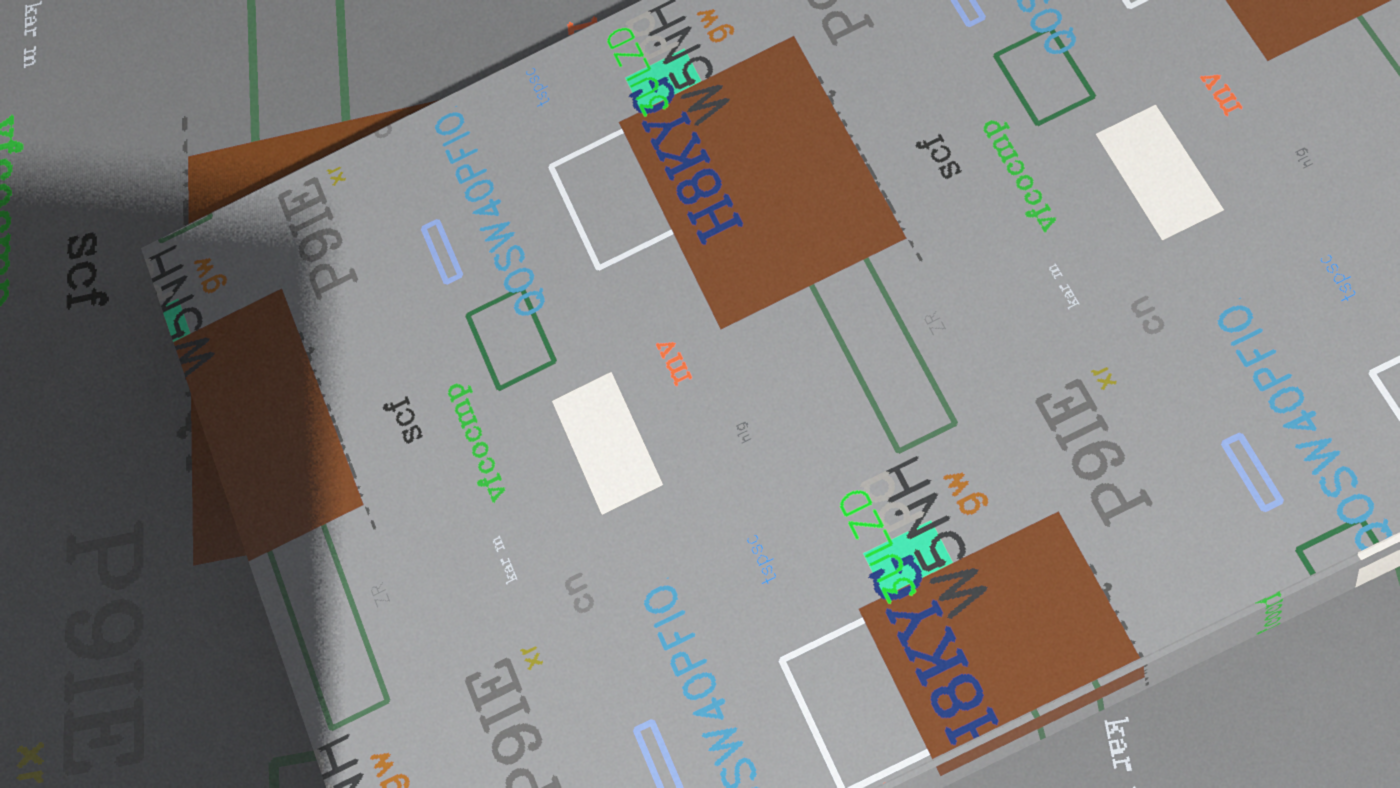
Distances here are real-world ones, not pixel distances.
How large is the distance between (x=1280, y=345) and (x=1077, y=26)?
0.07 m

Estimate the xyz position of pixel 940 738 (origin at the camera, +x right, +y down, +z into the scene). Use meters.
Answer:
(0.037, 0.054, 0.328)

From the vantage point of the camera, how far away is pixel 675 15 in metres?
0.39

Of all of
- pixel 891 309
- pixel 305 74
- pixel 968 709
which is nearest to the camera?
pixel 968 709

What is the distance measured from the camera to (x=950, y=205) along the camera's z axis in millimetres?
365

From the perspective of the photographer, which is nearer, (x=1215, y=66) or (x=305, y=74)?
(x=1215, y=66)

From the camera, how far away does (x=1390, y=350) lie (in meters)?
0.34

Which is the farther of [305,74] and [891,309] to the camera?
[305,74]

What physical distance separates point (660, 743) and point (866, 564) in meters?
0.04

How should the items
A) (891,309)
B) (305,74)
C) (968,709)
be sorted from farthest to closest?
1. (305,74)
2. (891,309)
3. (968,709)

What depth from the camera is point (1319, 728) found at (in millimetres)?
330

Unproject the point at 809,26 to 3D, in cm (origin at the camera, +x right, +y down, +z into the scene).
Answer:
(2.0, -6.7, 38.6)

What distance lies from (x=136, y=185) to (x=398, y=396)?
3.47 inches

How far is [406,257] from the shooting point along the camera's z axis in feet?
1.26

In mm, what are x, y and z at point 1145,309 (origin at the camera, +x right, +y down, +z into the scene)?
(74, -14, 349)

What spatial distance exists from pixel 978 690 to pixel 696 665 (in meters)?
0.05

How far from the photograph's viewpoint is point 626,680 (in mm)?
343

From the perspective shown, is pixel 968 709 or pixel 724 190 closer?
pixel 968 709

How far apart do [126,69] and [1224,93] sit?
222 millimetres

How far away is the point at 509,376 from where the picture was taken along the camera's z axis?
370 millimetres

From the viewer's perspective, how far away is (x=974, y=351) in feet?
1.16

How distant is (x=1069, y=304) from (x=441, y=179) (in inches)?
4.67

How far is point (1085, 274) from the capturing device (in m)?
0.35
